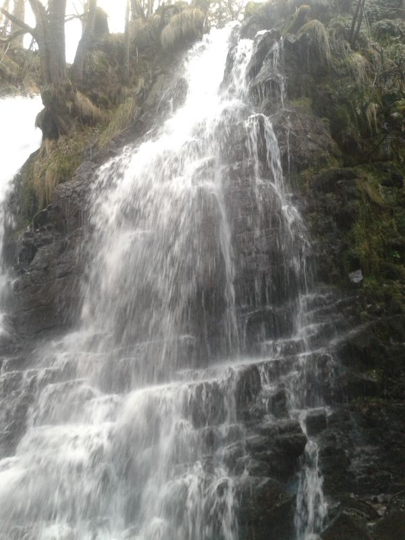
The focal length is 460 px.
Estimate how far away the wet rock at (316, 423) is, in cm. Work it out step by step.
Edges: (315, 410), (315, 436)
Physical size: about 32.3 cm
Apparent size = 436 - 410 = 26 px
Depth = focal length * physical size / apparent size = 460 * 32.3 / 26 = 571.5 cm
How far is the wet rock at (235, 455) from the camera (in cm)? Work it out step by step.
Edges: (238, 440), (237, 469)
Physical size: about 34.8 cm
Apparent size = sqrt((238 - 237)^2 + (469 - 440)^2) = 29 px
Depth = focal length * physical size / apparent size = 460 * 34.8 / 29 = 552.0 cm
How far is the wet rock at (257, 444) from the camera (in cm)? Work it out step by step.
Edges: (245, 442), (273, 442)
Physical size: about 33.2 cm
Apparent size = 273 - 245 = 28 px
Depth = focal length * physical size / apparent size = 460 * 33.2 / 28 = 545.4 cm
